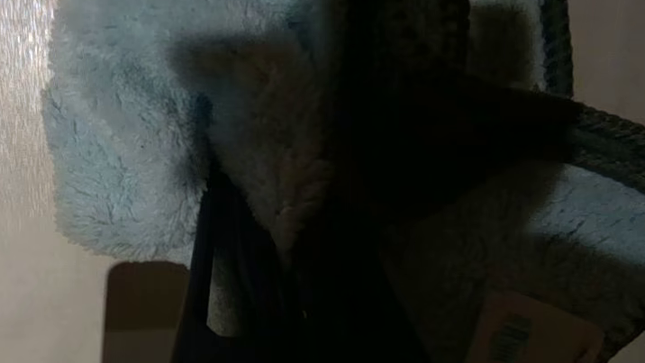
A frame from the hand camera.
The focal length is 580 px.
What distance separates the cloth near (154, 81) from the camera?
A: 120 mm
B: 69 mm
A: 120 mm
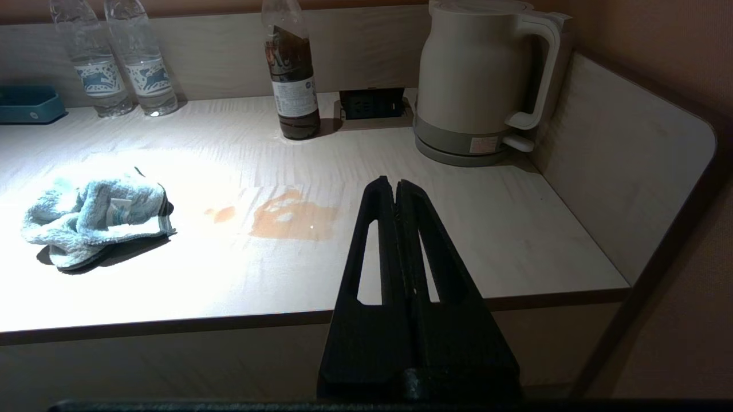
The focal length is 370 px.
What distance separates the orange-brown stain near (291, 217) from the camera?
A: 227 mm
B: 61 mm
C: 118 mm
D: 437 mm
D: 437 mm
